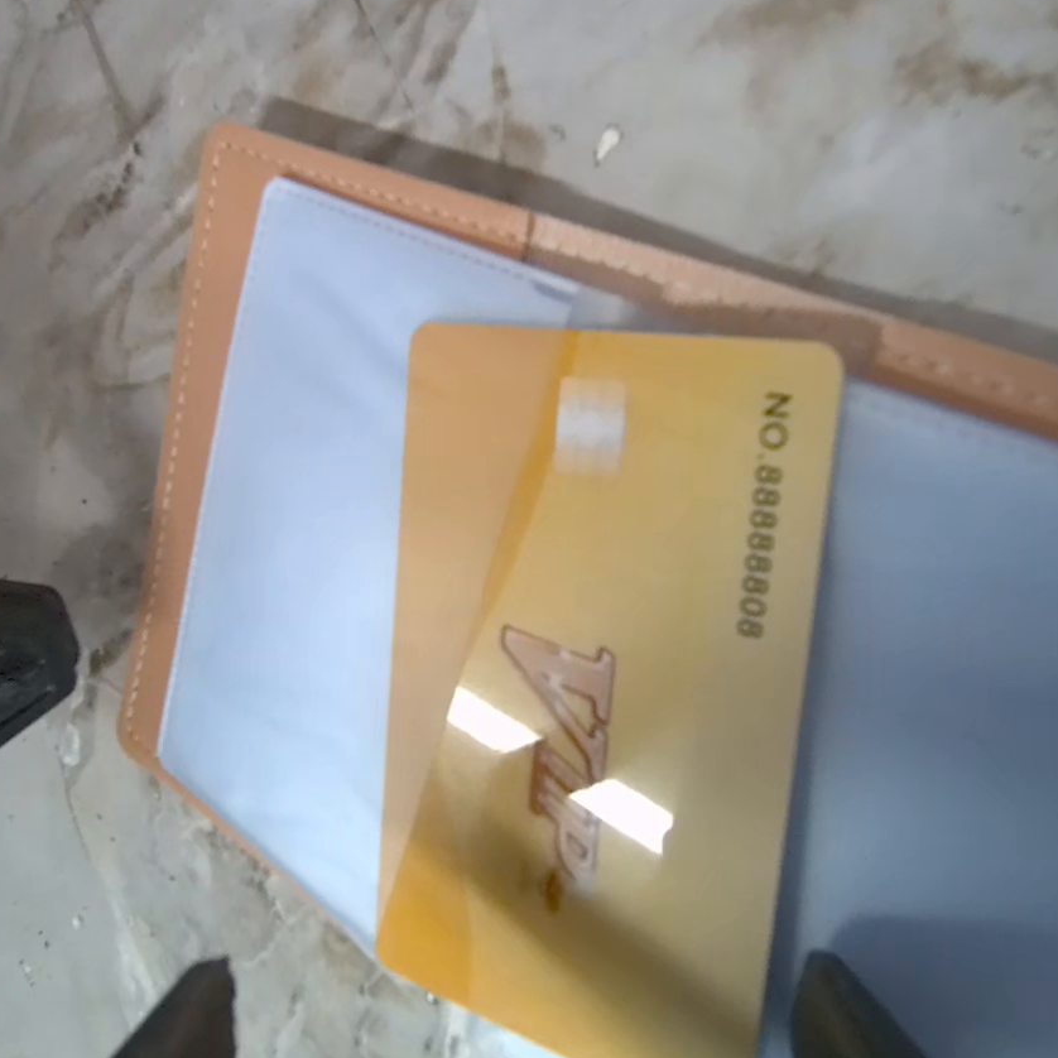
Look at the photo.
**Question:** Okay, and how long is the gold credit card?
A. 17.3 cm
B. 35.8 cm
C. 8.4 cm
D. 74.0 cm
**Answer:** C

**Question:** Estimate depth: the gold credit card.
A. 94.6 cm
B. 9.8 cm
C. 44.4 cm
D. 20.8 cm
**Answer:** B

